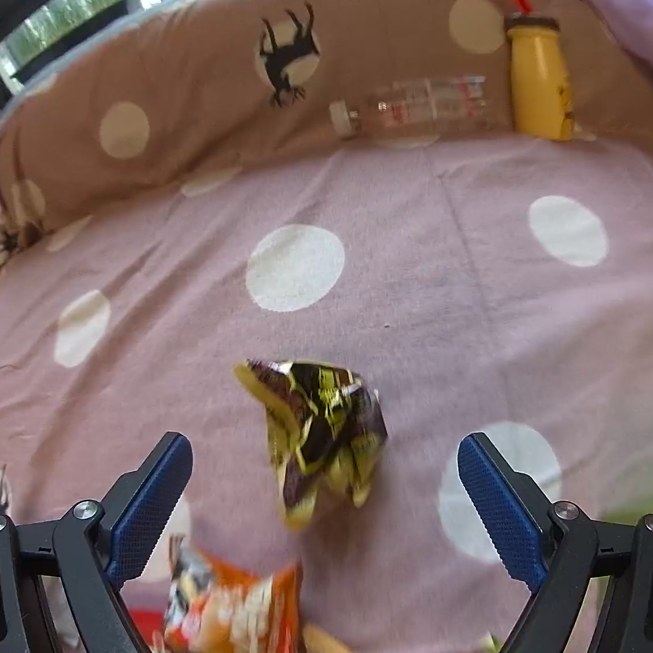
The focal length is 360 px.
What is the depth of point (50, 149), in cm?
29.6
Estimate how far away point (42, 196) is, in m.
0.34
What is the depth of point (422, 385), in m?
0.18
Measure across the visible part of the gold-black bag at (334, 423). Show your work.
Actual span ~ 5.3 cm
Edge pixels: (268, 446), (381, 408)
Span in the image = sqrt((381 - 268)**2 + (446 - 408)**2) = 119 px
